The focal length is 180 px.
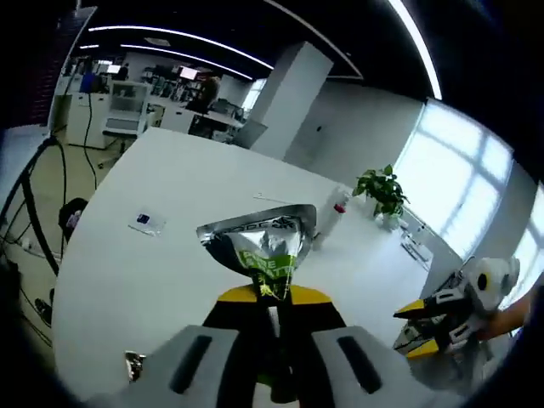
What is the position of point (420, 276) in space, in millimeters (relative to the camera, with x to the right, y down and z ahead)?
(744, 372, 634)

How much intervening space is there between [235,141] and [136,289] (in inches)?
86.72

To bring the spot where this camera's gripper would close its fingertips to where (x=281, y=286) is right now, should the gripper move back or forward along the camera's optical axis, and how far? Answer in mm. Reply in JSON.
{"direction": "back", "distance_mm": 34}

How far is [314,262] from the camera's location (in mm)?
412

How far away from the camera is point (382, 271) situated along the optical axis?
1.703 feet

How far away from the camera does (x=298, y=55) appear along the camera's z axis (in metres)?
2.146

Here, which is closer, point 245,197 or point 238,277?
point 238,277

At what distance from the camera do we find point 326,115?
10.638 ft

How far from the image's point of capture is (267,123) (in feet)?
8.934

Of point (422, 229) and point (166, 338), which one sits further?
point (422, 229)

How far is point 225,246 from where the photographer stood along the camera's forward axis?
0.325 ft

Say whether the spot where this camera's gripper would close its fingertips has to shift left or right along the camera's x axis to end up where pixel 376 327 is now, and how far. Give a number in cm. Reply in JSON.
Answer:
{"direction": "right", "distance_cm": 23.1}

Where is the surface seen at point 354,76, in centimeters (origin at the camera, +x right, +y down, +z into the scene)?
(157.5, -255.4, 264.1)

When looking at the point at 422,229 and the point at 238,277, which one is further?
the point at 422,229

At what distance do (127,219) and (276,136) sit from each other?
2.945 metres

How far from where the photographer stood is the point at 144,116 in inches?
47.17

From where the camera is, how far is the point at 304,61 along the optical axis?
2.246m

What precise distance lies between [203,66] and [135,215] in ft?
18.955

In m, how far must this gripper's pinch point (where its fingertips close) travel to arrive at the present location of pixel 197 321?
0.155

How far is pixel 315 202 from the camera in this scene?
31.72 inches

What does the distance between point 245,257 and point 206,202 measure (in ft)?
1.193

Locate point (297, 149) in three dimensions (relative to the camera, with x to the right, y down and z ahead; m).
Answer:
(0.492, -1.186, 3.729)

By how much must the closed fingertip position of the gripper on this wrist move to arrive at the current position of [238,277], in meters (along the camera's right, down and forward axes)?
(-0.060, 0.074, 0.158)

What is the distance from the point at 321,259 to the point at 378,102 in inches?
126.98

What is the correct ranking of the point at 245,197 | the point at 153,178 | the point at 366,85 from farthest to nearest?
the point at 366,85 > the point at 245,197 > the point at 153,178

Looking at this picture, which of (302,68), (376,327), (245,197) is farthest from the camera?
(302,68)

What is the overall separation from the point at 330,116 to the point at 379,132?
3.760ft
